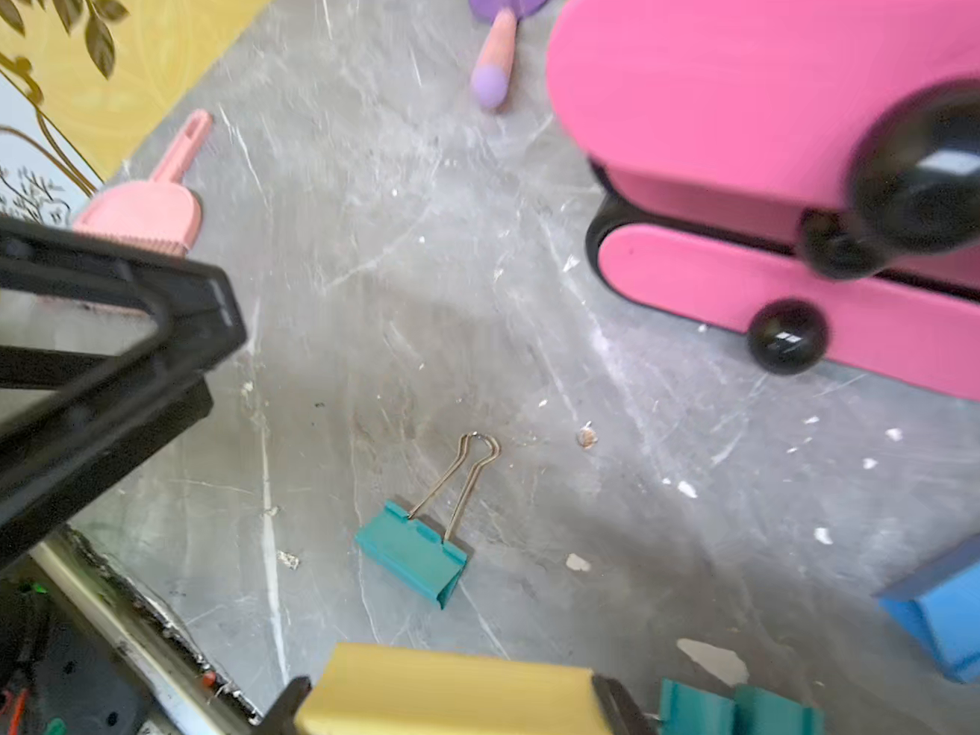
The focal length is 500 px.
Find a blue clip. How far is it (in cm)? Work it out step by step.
Location: (398, 538)
Edge pixels: (396, 575), (497, 442)
Size in pixels = √((497 - 396)² + (575 - 442)²) = 167 px
Physical size ≈ 8.0 cm
Distance = focal length · physical size / size in pixels = 500 · 8.0 / 167 = 24.0 cm
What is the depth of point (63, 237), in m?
0.08
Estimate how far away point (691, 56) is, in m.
0.11
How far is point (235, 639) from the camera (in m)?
0.25
